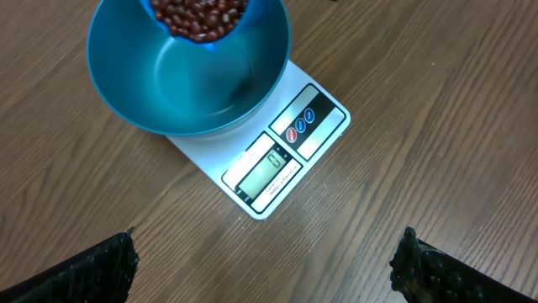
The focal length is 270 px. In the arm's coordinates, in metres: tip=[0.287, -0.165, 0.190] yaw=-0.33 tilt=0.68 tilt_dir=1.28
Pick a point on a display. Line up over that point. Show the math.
Display: pixel (271, 163)
Spot straight below the gripper: (275, 226)
Offset right in the picture ~ -0.004 m
Offset up in the picture ~ 0.063 m
Picture right, in the arm's axes = (cos(yaw), sin(yaw)) = (cos(-0.33), sin(-0.33)) = (0.946, -0.324)
Picture up, in the arm's axes = (-sin(yaw), cos(yaw)) = (0.324, 0.946)
Move = offset right * picture right + offset up * picture up = -0.004 * (0.946, -0.324) + 0.063 * (0.324, 0.946) = (0.017, 0.061) m
Target = tip + move = (0.287, -0.165) + (0.017, 0.061) = (0.304, -0.104) m
Distance to move = sqrt(0.017**2 + 0.061**2) = 0.063 m
Lined up before the move (within 0.02 m)? 0.063 >= 0.02, so no
